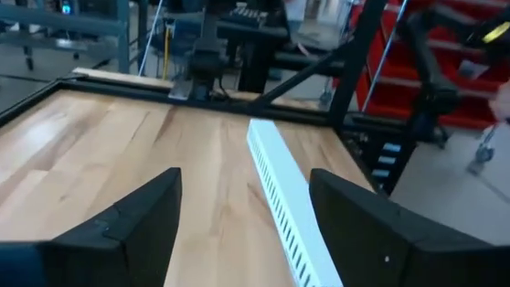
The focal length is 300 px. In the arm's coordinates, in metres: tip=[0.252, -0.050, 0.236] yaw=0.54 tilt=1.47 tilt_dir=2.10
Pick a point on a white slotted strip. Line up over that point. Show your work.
White slotted strip: at (285, 186)
Spot straight below the gripper: below the image
Gap right in the image ≈ 0.125 m
Gap up in the image ≈ 0.288 m
Image right, in the arm's axes = (cos(yaw), sin(yaw)) = (cos(0.54), sin(0.54)) = (0.858, 0.514)
Image up, in the arm's axes = (-sin(yaw), cos(yaw)) = (-0.514, 0.858)
Move = gap right × image right + gap up × image up = 0.125 × (0.858, 0.514) + 0.288 × (-0.514, 0.858) = (-0.041, 0.311) m
New position = tip + move = (0.252, -0.050) + (-0.041, 0.311) = (0.211, 0.261) m
Length of the move = √((-0.041)² + 0.311²) = 0.314 m
Already lined up (within 0.02 m)? 0.314 ≥ 0.02, so no
